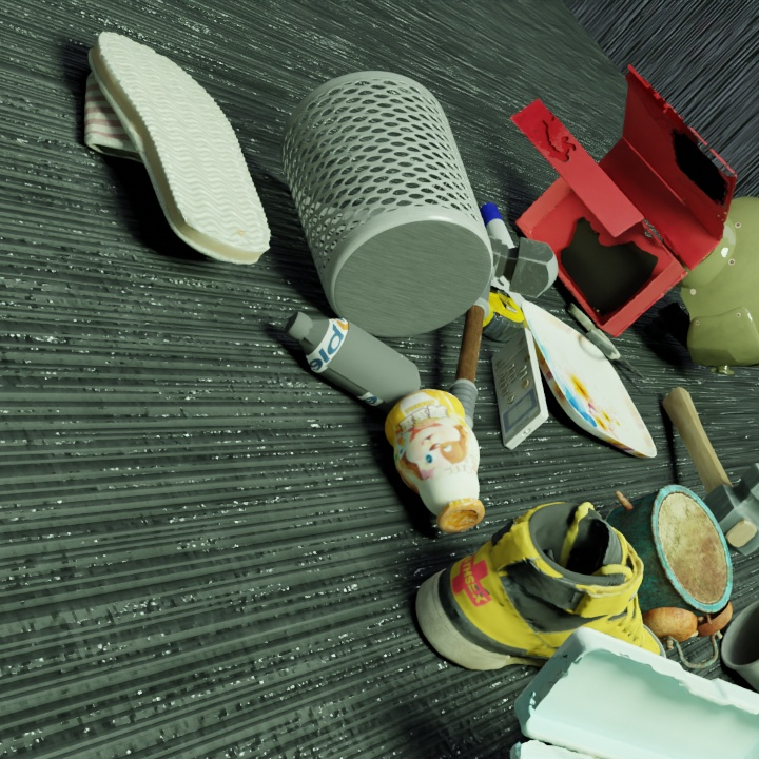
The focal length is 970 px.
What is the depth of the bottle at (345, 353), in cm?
74.0
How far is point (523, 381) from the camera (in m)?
0.910
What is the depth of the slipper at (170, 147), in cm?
74.7
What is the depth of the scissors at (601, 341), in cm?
121.0
